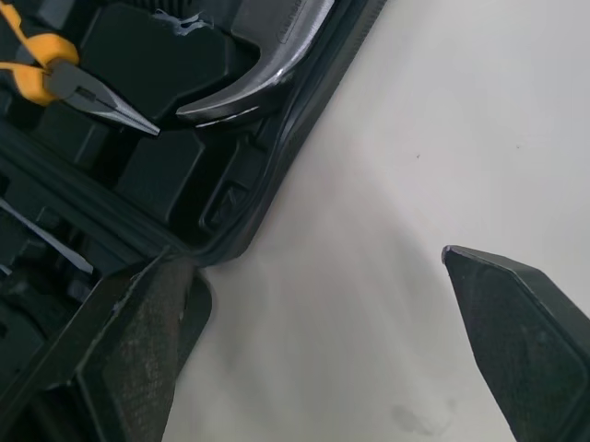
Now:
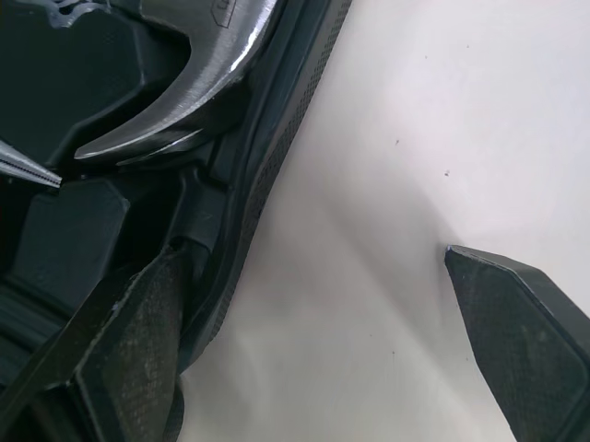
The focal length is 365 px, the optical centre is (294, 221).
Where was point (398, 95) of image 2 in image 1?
[391, 101]
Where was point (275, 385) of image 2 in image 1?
[280, 298]
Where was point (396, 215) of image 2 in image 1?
[381, 181]
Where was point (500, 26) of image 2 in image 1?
[463, 63]
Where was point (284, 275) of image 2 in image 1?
[298, 217]
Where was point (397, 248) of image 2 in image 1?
[379, 204]
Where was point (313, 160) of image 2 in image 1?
[329, 139]
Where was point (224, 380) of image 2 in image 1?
[244, 291]
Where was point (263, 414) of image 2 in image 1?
[268, 320]
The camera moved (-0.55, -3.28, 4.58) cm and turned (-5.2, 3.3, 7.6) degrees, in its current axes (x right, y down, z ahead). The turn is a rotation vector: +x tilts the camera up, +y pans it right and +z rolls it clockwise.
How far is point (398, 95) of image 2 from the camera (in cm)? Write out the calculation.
Match in image 1: (391, 101)
Lens distortion: small
Corrected for the turn = (391, 101) rotated by (5.2, -3.3, -7.6) degrees = (353, 54)
Parallax in x = 353 - 398 = -45 px
Pixels from centre = 353 - 294 = 59 px
Depth = (focal length · move right - pixels from centre · move ahead) / parallax = (365 · (-0.55) - 59 · 4.58) / (-45) = (-200.75 - 270.22) / (-45) = -470.97 / (-45) = 10.5 cm
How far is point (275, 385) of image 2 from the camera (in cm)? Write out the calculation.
Match in image 1: (280, 298)
Lens distortion: small
Corrected for the turn = (280, 298) rotated by (5.2, -3.3, -7.6) degrees = (267, 267)
Parallax in y = 267 - 385 = -118 px
Pixels from centre = 267 - 221 = 46 px
Depth = (focal length · move down - pixels from centre · move ahead) / parallax = (365 · (-3.28) - 46 · 4.58) / (-118) = (-1197.2 - 210.68) / (-118) = -1407.88 / (-118) = 11.9 cm
